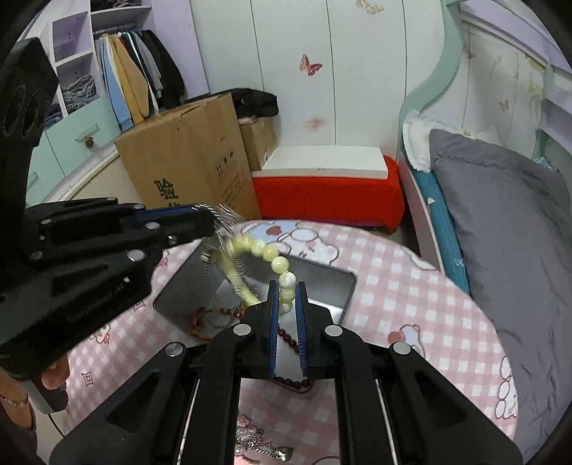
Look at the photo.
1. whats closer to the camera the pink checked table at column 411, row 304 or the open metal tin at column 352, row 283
Closer: the open metal tin
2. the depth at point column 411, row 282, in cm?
Approximately 20.8 cm.
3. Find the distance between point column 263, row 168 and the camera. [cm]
Looks like 110.0 cm.
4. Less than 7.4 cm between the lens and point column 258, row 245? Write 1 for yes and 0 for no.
0
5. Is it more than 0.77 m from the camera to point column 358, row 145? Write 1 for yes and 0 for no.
1
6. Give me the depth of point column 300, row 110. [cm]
Roughly 111.2 cm from the viewpoint.
